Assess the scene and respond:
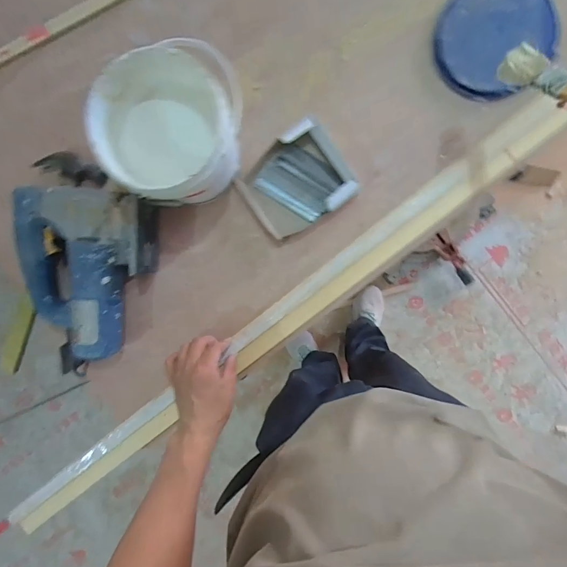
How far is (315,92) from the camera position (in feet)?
1.679

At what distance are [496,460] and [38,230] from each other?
630 millimetres

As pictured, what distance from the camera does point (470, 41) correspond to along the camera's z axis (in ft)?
1.558

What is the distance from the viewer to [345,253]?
503 millimetres

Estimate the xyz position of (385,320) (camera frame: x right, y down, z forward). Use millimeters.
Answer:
(376, 138, 1269)

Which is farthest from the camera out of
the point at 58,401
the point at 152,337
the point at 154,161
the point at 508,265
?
the point at 58,401

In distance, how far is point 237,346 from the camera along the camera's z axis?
51.0 cm

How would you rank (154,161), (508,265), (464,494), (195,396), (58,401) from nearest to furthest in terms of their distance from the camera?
(464,494) < (195,396) < (154,161) < (508,265) < (58,401)

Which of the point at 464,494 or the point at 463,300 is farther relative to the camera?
the point at 463,300

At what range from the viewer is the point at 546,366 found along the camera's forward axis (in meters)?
1.222

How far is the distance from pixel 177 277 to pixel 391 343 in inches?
37.37

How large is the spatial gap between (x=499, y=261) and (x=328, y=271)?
3.190 feet

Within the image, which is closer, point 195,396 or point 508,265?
point 195,396

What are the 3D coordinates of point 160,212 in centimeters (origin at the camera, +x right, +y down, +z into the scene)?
(-19.1, -10.9, 53.0)

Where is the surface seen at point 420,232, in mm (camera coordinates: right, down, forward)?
(199, -74, 504)

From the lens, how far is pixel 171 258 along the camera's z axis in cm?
54.4

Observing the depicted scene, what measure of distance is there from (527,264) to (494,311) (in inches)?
7.53

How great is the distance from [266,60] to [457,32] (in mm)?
267

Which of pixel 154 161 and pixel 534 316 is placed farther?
pixel 534 316

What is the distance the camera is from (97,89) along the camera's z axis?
396mm

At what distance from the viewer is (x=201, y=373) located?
0.445m

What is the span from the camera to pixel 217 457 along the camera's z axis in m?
1.283

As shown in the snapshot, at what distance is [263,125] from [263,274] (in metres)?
0.224
